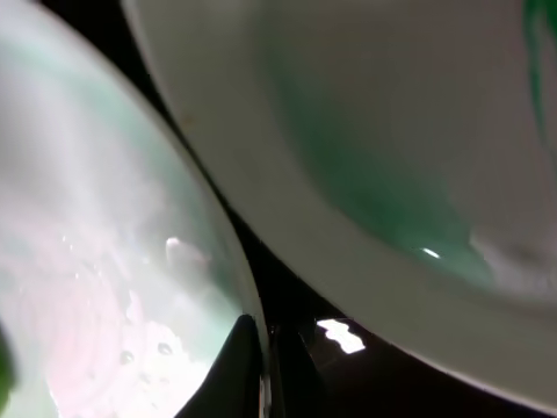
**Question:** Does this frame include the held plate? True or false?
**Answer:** True.

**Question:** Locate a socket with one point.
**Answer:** Not found.

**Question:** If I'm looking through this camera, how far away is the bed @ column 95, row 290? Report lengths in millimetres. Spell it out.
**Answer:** Not found.

